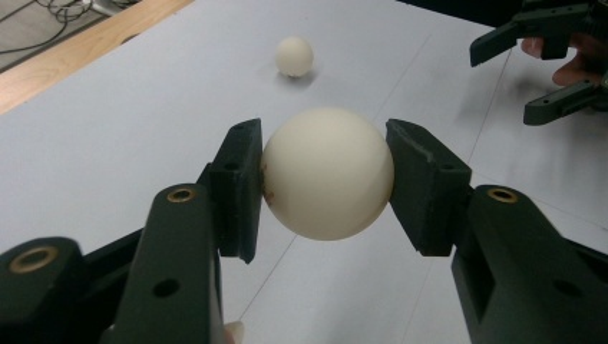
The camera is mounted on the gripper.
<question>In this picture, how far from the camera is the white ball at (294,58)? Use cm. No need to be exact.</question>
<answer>Depth: 31cm.</answer>
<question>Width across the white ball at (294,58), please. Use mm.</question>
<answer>roughly 37mm</answer>
